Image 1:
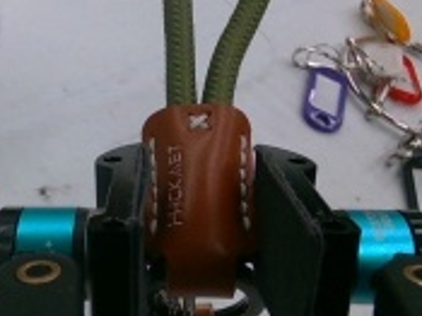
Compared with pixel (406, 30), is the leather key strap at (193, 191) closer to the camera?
yes
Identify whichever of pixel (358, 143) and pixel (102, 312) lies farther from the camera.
pixel (358, 143)
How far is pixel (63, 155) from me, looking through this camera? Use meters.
0.215 metres
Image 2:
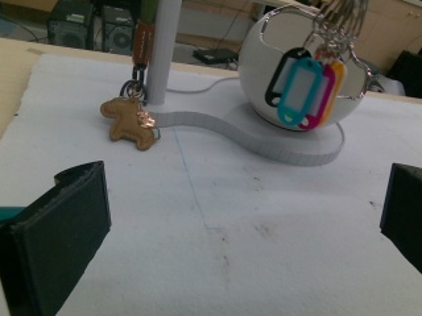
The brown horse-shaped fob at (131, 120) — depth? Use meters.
0.251 metres
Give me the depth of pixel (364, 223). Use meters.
0.240 metres
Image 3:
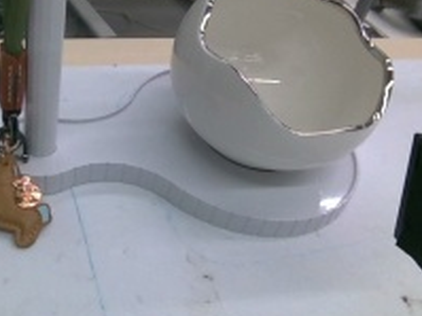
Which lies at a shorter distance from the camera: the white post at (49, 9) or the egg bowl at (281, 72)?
the white post
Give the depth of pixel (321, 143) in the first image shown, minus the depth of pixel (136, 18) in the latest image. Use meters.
-1.626 metres
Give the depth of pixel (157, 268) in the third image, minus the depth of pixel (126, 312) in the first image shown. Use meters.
0.178 metres
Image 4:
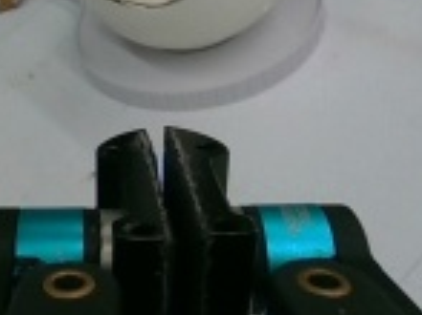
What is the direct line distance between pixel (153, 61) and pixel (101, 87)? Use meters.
0.038 metres
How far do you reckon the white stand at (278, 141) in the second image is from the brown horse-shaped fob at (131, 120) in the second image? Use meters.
0.142 metres
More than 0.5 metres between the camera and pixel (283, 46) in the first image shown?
no
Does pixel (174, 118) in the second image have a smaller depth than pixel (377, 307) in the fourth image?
no
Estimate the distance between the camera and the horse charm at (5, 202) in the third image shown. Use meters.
0.242 metres
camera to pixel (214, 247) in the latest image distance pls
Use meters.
0.081 metres
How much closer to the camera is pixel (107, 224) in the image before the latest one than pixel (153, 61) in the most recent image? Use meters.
0.137 metres
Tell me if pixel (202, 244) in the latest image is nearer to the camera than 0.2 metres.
yes
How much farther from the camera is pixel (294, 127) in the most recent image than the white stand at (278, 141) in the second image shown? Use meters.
0.082 metres
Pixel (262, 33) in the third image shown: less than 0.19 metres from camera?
no
